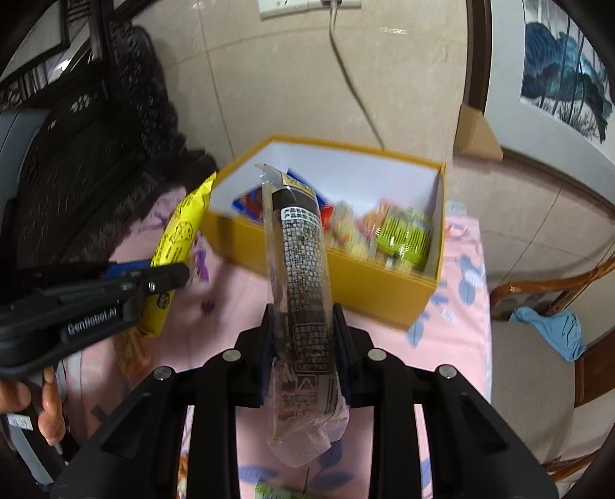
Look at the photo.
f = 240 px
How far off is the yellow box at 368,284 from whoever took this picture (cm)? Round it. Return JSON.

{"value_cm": 23}

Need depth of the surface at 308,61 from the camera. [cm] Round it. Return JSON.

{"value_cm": 31}

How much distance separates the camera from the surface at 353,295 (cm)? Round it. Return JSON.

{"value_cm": 26}

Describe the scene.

A black gripper in the foreground holds a clear plastic packet with a dark printed label. Behind it, an open box with yellow sides and a white inside holds several colourful packets, on a table with a pink patterned cloth. Another gripper on the left holds a yellow packet, and there are a tiled wall, dark carved furniture and a chair with a blue cloth around the table.

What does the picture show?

Two black grippers hold packets over a table with a pink patterned cloth, near an open yellow and white box of snack-like packets.

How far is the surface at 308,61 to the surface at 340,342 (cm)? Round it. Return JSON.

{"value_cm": 43}

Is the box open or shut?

Open

